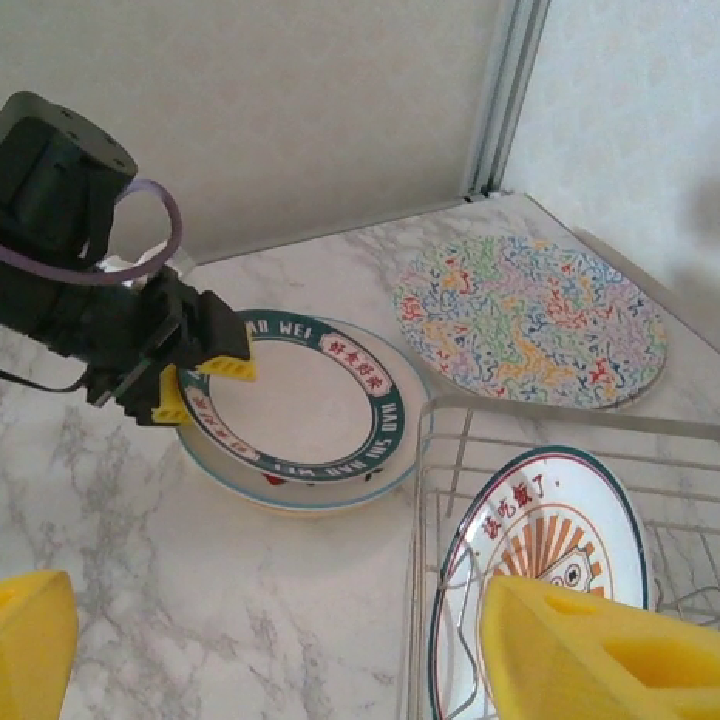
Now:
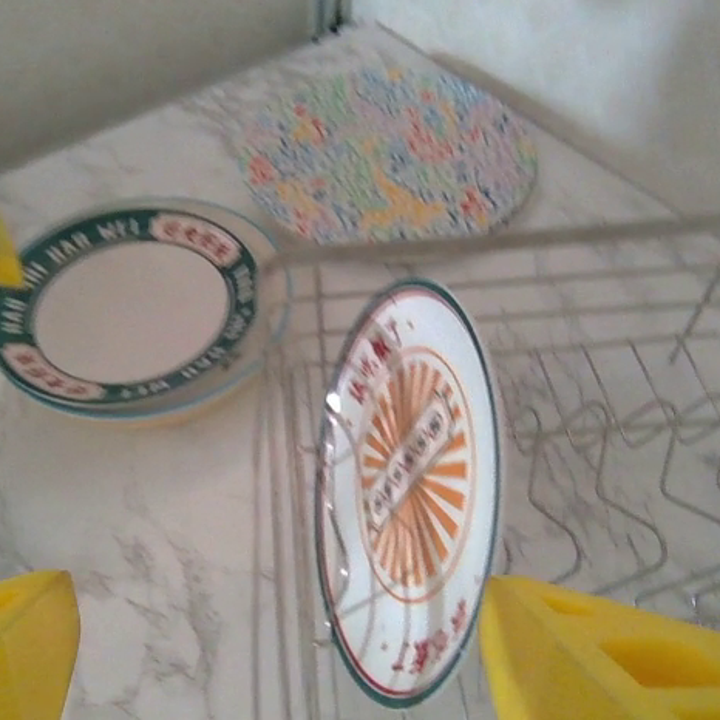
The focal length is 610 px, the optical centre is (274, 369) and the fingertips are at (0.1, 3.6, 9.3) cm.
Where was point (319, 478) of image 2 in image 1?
[438, 595]
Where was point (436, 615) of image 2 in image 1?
out of view
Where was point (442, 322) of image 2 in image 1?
[593, 488]
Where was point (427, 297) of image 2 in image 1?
[580, 466]
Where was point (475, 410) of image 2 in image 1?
[618, 571]
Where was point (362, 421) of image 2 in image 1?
[491, 554]
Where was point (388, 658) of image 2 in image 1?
out of view
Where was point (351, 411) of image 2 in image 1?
[481, 543]
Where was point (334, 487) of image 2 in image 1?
[453, 607]
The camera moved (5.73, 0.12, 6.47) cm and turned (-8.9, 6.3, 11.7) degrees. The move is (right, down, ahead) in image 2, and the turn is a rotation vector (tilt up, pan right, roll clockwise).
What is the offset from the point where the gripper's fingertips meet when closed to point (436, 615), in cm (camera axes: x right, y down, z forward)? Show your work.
In image 1: out of view, so can't triangulate
Depth ≈ 23.4 cm
Right of the camera = (x − centre x) × depth ÷ focal length = (436 − 274) × 23.4 ÷ 610 = 6.2 cm
Down from the camera = (y − centre y) × depth ÷ focal length = (615 − 369) × 23.4 ÷ 610 = 9.4 cm
Offset = (right, down, depth) − fingertips = (6.2, 9.4, 23.4) − (0.1, 3.6, 9.3) = (6.1, 5.8, 14.1) cm
Would the fingertips close on that exact spot? no
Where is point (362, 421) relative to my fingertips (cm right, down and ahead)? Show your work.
In image 1: (491, 554)
Lens distortion: small
With the camera's turn undone = (491, 554) rotated by (8.9, -6.3, -11.7) degrees = (435, 413)
Parallax in x = 435 − 362 = 73 px
Pixels from centre = 435 − 274 = 161 px
Depth = (focal length × move right − pixels from centre × move ahead) ÷ parallax = (610 × 5.73 − 161 × 6.47) ÷ 73 = (3495.3 − 1041.67) ÷ 73 = 2453.63 ÷ 73 = 33.6 cm
Right of the camera = (x − centre x) × depth ÷ focal length = (362 − 274) × 33.6 ÷ 610 = 4.8 cm
Down from the camera = (y − centre y) × depth ÷ focal length = (421 − 369) × 33.6 ÷ 610 = 2.9 cm
Offset = (right, down, depth) − fingertips = (4.8, 2.9, 33.6) − (0.1, 3.6, 9.3) = (4.7, -0.7, 24.3) cm
Would the fingertips close on that exact spot? no
